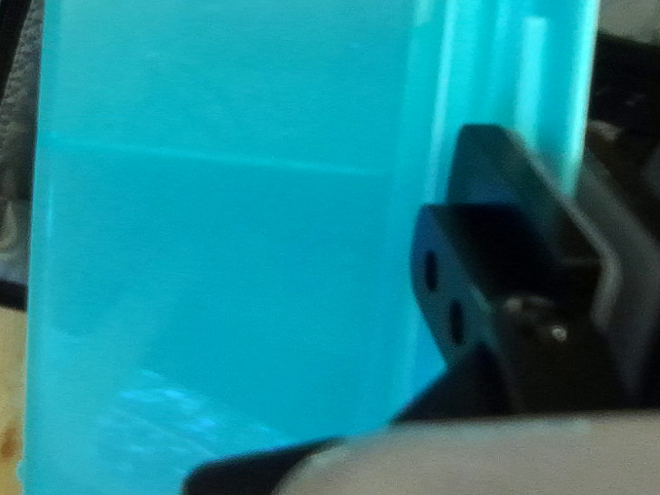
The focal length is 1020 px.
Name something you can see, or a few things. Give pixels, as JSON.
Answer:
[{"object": "teal lunch box", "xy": [253, 67]}]

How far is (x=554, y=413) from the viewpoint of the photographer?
0.111 meters

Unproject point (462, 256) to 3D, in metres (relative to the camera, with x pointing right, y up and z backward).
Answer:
(0.017, -0.001, -0.145)

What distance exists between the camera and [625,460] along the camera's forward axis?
0.095m

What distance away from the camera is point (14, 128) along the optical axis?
335 millimetres

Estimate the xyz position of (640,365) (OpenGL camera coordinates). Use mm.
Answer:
(37, -14, -138)

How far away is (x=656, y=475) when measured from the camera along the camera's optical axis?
0.093 meters

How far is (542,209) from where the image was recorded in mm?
150

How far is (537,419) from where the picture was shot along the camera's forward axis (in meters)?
0.107

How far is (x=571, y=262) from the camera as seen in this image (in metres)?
0.137

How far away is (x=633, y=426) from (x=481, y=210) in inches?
2.36

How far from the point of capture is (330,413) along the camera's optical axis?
0.597 ft
